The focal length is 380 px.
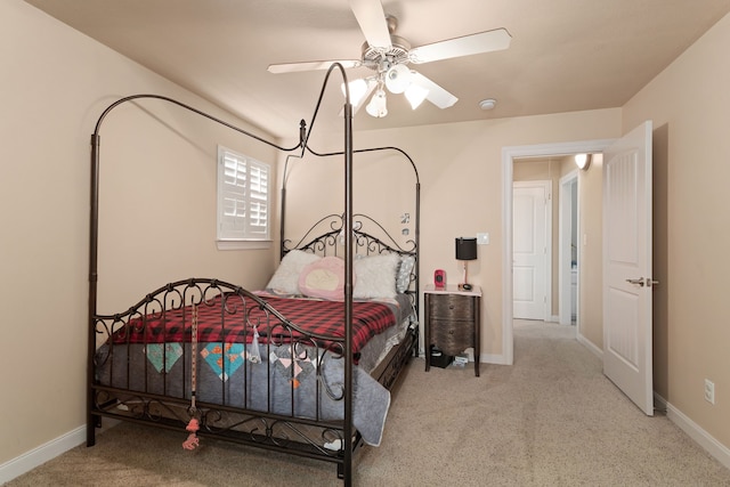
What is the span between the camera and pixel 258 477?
185 centimetres

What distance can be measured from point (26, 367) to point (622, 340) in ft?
12.5

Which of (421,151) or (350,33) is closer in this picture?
(350,33)

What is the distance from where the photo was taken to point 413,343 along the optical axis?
3604 mm

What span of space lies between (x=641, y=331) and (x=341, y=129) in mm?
3132

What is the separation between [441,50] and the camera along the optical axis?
183 centimetres

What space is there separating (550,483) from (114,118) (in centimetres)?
317

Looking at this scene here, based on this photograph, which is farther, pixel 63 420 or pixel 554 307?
pixel 554 307

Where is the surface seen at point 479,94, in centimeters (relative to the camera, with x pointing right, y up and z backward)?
(92, 120, -303)

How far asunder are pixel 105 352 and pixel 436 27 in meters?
2.62

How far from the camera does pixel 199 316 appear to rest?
234cm

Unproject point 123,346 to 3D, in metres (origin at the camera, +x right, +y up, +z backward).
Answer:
(-1.35, -0.58, -2.11)

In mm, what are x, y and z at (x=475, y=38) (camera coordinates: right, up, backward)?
(488, 911, -1671)

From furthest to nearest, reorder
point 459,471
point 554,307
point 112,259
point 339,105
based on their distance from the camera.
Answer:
1. point 554,307
2. point 339,105
3. point 112,259
4. point 459,471

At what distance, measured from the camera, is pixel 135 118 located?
248 centimetres

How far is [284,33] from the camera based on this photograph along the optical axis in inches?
85.0

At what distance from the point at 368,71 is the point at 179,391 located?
2.30 m

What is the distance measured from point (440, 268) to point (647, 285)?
5.54ft

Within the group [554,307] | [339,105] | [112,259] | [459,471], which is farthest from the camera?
[554,307]

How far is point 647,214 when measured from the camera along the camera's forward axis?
2.51 meters

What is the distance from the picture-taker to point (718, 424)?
2.05 m

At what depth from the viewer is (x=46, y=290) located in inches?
77.7

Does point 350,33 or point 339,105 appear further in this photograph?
point 339,105
